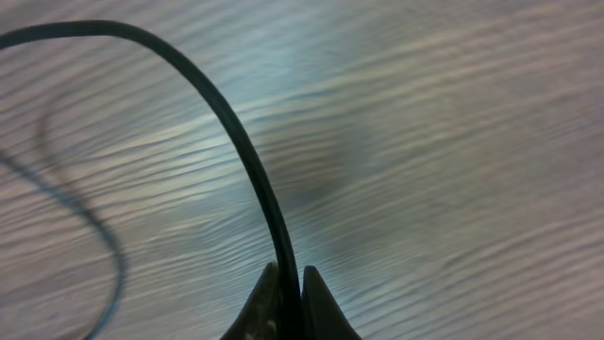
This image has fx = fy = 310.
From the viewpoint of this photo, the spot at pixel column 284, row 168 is 8.7 inches away.
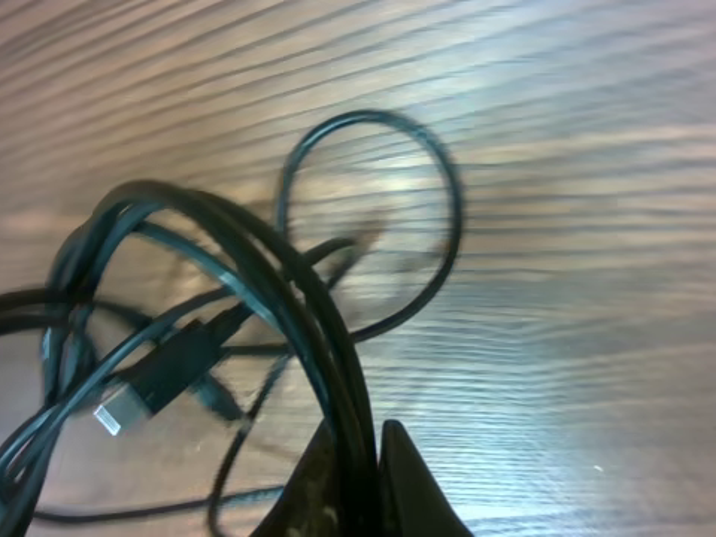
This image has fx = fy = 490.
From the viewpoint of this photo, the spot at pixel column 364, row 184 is 8.0 inches away.
